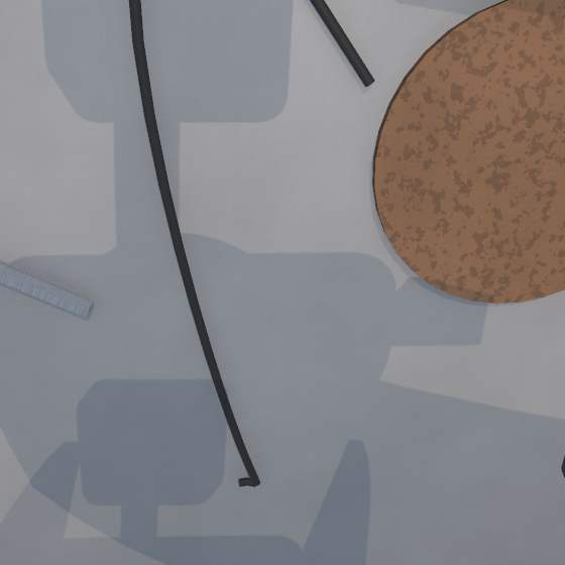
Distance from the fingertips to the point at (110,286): 119 mm.
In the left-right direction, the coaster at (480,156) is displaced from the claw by 67 mm to the right.
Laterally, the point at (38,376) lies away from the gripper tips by 93 mm to the left.
